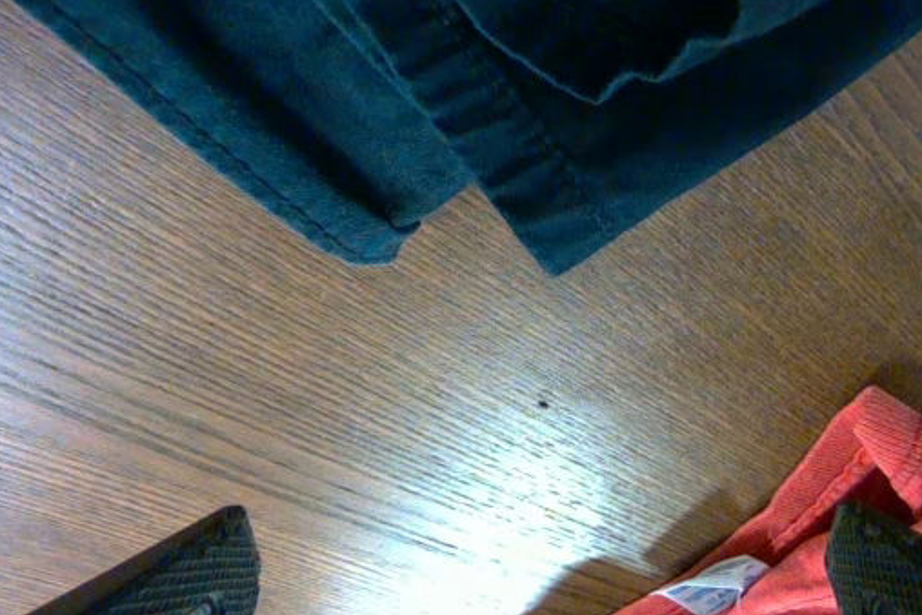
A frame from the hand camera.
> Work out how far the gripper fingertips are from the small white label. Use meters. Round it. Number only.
0.14
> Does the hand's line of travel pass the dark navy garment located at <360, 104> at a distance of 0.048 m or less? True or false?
False
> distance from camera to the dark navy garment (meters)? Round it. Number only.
0.09
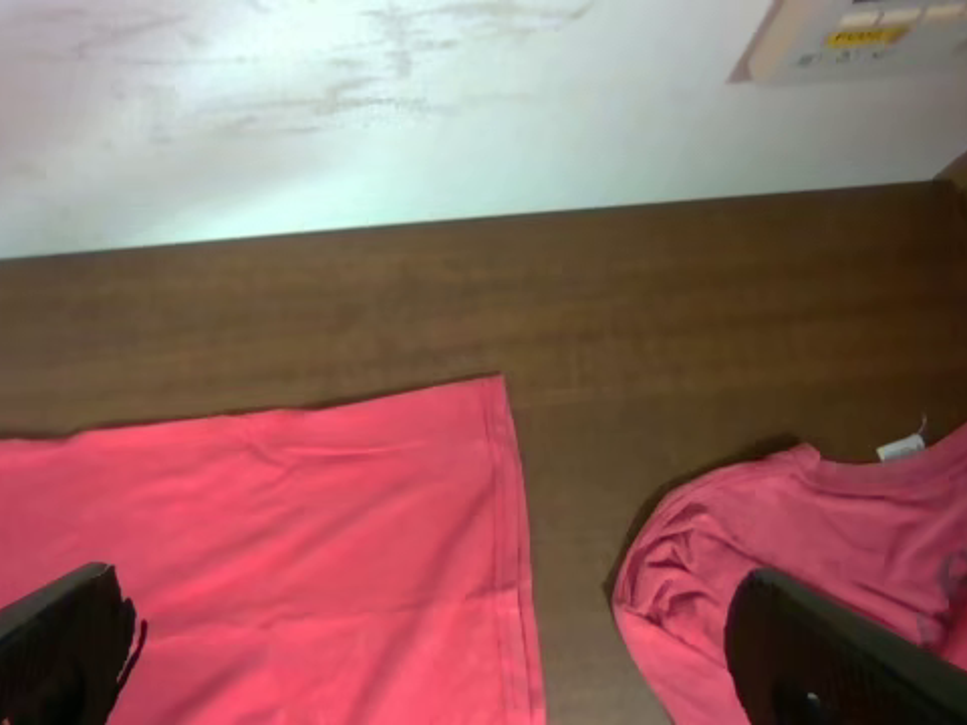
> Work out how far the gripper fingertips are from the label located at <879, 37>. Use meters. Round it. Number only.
0.39
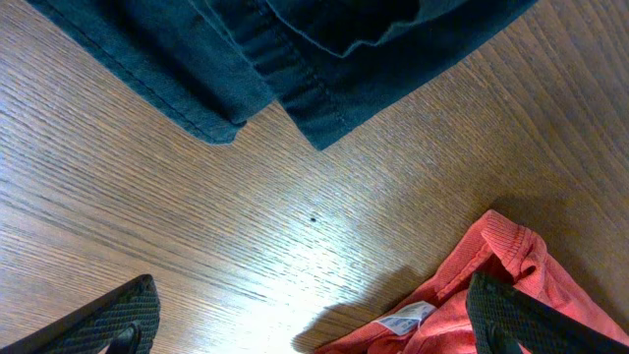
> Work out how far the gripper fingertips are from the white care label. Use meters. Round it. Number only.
0.13
